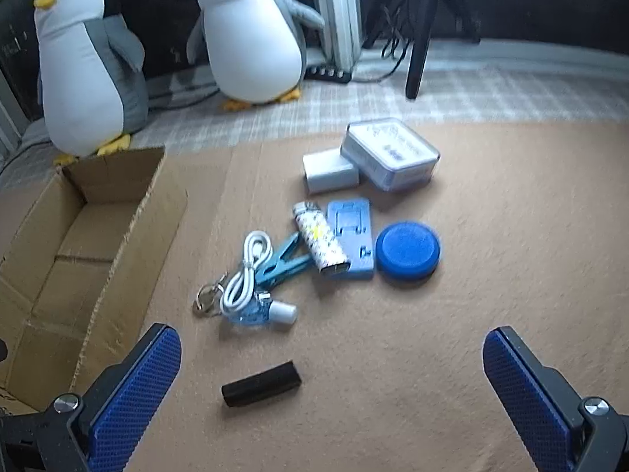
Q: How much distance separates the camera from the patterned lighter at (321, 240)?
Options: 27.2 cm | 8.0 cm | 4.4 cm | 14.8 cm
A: 27.2 cm
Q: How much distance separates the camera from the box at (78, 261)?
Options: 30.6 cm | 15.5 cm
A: 30.6 cm
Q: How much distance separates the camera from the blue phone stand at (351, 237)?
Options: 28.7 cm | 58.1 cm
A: 28.7 cm
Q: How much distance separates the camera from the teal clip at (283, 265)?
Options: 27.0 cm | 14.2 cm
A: 27.0 cm
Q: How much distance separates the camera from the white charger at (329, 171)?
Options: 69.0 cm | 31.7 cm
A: 31.7 cm
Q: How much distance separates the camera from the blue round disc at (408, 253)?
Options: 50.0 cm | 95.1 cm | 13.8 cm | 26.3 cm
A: 26.3 cm
